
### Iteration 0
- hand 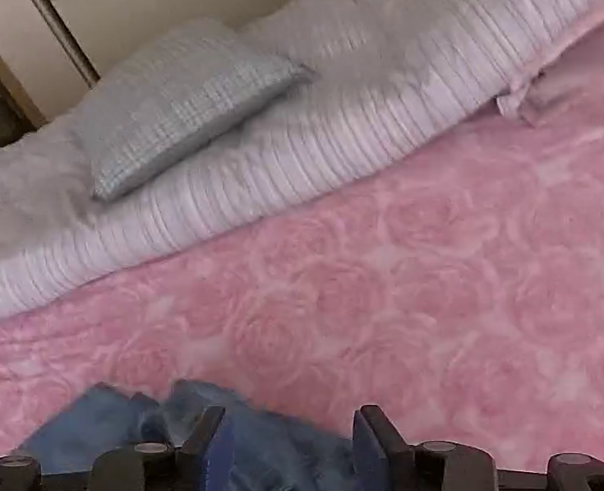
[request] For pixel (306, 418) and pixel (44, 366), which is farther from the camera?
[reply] pixel (44, 366)
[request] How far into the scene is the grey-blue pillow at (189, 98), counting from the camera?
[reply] 102.7 cm
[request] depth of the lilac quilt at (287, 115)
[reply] 96.4 cm
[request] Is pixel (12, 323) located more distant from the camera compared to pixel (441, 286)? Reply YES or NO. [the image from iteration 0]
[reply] YES

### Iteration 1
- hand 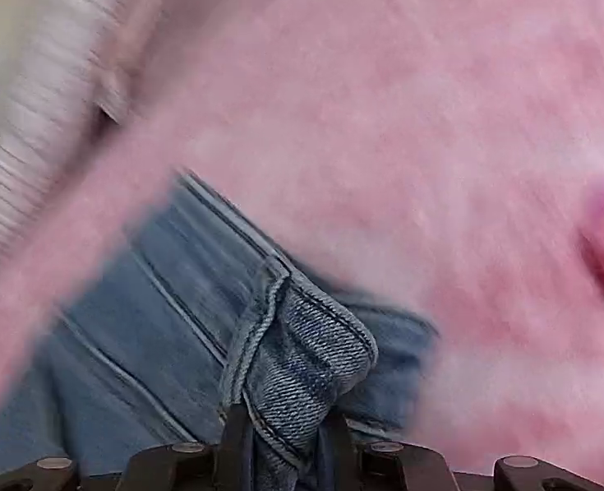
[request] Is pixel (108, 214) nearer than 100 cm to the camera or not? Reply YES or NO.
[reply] YES
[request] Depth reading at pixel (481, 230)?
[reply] 21.5 cm

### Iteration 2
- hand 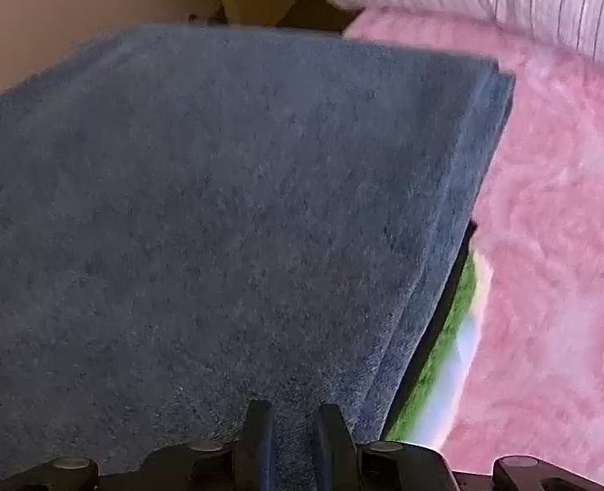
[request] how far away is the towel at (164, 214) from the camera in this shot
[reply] 23.4 cm
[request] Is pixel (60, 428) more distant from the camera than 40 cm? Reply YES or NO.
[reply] NO
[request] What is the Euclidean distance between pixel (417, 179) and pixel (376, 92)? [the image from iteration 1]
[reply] 11.8 cm
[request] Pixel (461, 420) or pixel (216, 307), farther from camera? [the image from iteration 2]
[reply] pixel (461, 420)
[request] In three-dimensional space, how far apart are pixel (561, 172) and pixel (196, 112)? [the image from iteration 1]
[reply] 50.8 cm
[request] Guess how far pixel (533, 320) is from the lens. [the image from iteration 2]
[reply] 45.1 cm
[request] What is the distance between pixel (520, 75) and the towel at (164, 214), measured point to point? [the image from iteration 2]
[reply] 54.1 cm
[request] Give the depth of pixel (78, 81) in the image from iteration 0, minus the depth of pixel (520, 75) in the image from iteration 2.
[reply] 145.6 cm
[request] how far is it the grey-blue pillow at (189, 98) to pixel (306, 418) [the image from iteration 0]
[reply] 58.0 cm
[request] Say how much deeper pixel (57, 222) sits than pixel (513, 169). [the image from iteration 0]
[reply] 27.2 cm
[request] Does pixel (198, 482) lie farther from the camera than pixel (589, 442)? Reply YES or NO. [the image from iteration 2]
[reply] NO
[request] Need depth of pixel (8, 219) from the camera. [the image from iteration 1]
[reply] 79.0 cm
